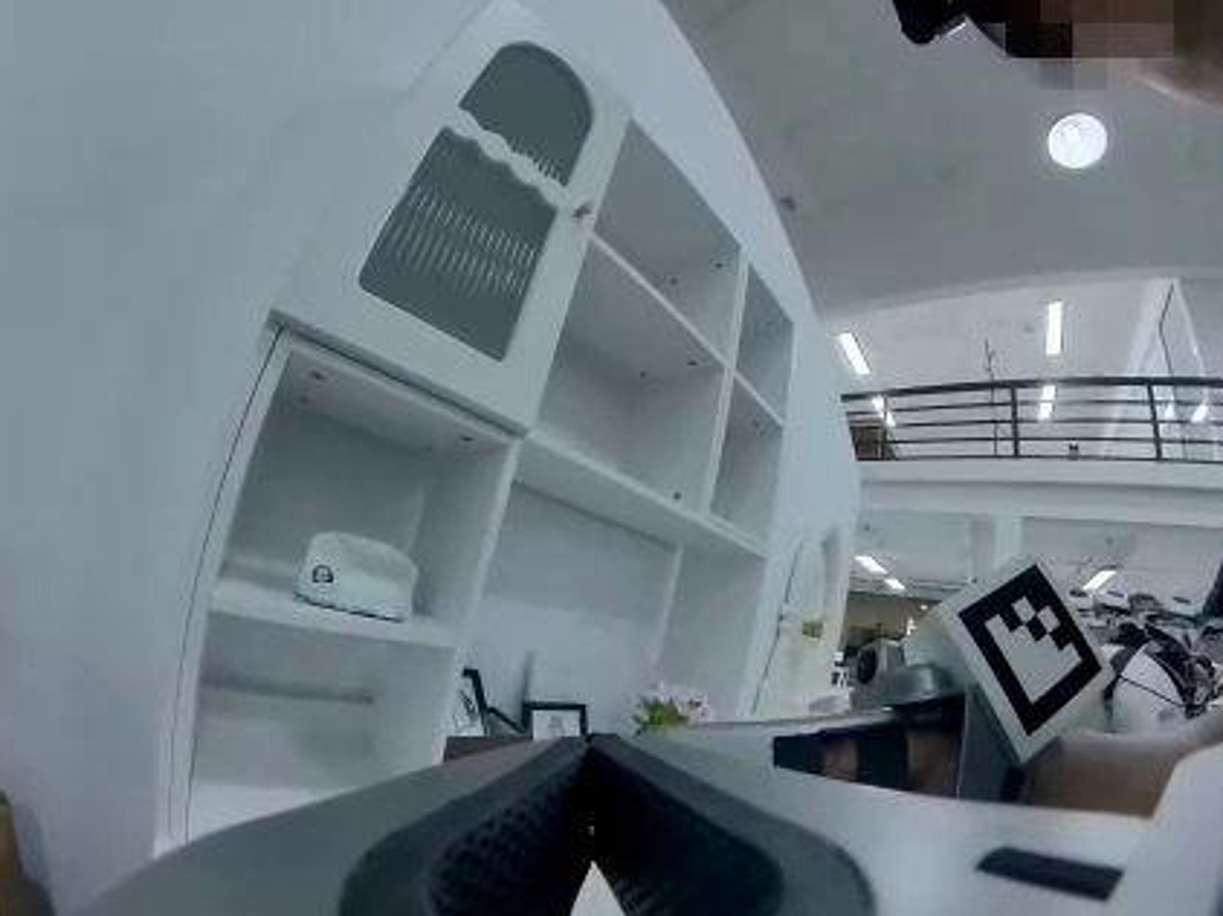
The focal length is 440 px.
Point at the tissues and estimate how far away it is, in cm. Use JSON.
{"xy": [355, 578], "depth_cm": 43.1}
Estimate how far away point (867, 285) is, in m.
4.256
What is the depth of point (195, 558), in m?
0.303
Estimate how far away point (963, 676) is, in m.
0.119
